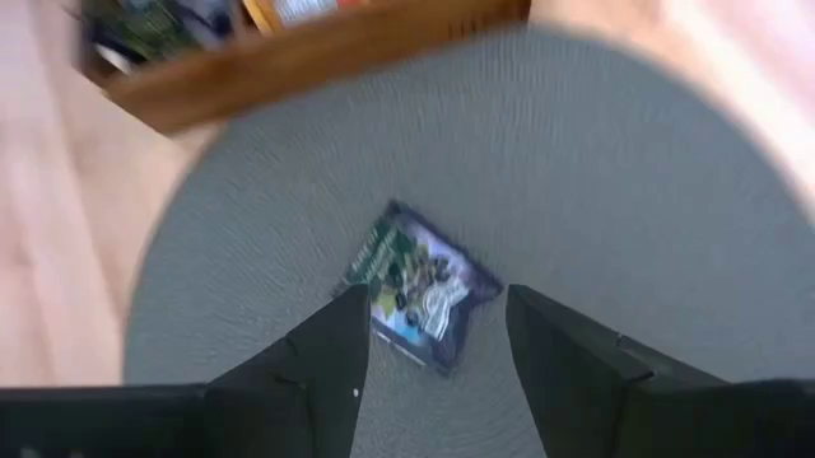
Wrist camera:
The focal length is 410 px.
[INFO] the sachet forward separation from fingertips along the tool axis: 3.7 in
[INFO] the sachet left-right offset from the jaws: 0.2 in to the left
